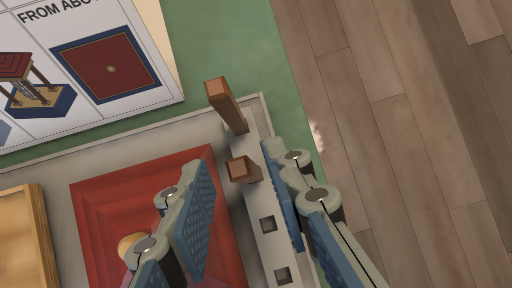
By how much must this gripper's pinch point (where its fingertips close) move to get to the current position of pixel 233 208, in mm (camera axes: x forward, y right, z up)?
(165, -14, -47)

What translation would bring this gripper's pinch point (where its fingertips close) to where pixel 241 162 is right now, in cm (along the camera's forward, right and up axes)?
(1.3, 0.1, 1.0)

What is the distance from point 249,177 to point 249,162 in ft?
0.034

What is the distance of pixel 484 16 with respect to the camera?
4.004 ft

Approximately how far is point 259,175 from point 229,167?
9.6 cm

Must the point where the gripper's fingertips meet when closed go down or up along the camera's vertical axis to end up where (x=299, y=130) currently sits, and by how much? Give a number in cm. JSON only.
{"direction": "up", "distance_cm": 3.5}

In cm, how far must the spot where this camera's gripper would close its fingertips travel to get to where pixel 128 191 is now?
19.2

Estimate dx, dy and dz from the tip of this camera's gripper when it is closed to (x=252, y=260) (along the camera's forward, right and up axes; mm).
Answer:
(157, 6, -98)

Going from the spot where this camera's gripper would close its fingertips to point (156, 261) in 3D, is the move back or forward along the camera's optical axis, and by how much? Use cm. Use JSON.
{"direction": "back", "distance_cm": 6.4}

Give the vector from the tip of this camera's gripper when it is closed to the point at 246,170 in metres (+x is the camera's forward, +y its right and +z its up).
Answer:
(0.013, 0.004, 0.006)

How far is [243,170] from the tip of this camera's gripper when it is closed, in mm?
14

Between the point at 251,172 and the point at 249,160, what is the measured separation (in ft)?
0.051

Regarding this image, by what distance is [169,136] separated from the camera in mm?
347

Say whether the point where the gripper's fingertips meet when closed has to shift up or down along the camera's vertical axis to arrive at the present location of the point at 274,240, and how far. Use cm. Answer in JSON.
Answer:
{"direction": "down", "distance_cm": 7.2}

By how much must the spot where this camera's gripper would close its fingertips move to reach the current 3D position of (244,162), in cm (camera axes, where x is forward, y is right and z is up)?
(1.3, 0.3, 1.0)

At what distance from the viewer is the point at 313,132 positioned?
1208mm

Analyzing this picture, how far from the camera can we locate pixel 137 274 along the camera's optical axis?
0.100 meters

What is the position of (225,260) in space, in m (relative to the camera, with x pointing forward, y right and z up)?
(0.311, -0.030, -0.114)

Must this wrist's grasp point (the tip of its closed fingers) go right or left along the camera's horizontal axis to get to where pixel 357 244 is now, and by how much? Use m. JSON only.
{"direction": "right", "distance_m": 0.039}

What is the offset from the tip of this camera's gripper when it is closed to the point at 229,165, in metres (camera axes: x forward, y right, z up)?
(0.014, -0.006, 0.008)
